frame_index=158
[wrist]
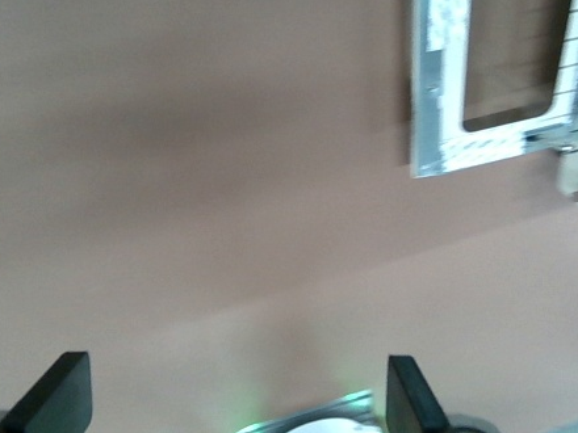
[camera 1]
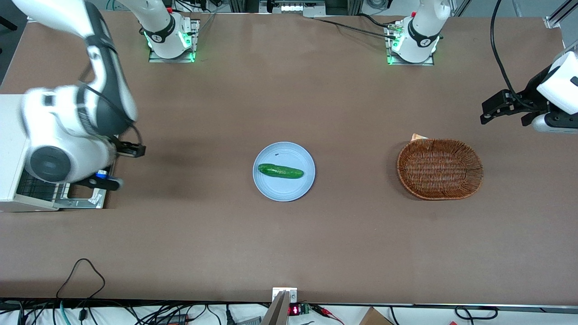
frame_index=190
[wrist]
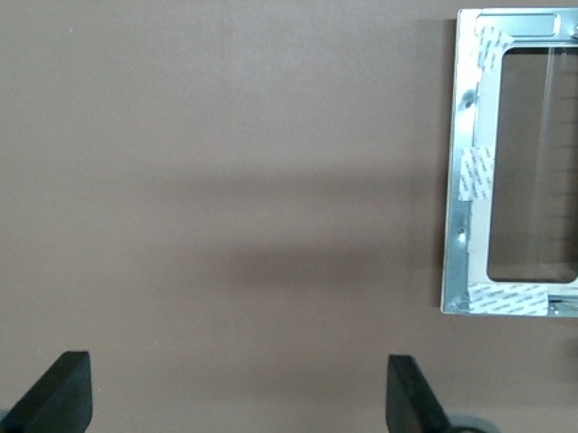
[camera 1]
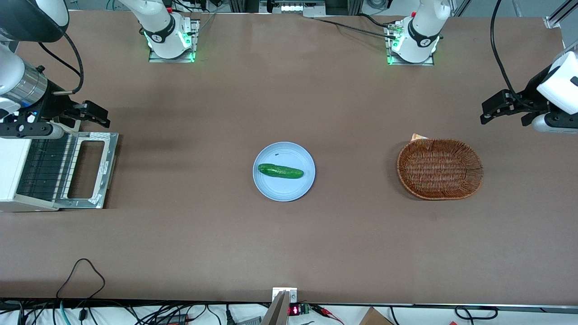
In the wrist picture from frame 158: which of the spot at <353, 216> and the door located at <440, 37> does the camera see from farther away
The spot at <353, 216>
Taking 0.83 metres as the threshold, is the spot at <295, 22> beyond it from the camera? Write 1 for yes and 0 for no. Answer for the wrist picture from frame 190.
0
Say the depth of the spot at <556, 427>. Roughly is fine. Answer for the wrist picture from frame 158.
Roughly 0.90 metres
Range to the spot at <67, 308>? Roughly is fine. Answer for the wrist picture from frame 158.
Roughly 0.46 metres
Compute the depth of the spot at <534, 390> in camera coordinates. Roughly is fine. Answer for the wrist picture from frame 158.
Roughly 0.80 metres
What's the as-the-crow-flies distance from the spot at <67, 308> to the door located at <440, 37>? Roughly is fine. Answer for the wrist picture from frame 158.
Roughly 0.39 metres
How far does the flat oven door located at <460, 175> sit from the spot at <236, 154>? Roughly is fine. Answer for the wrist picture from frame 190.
Roughly 0.22 metres
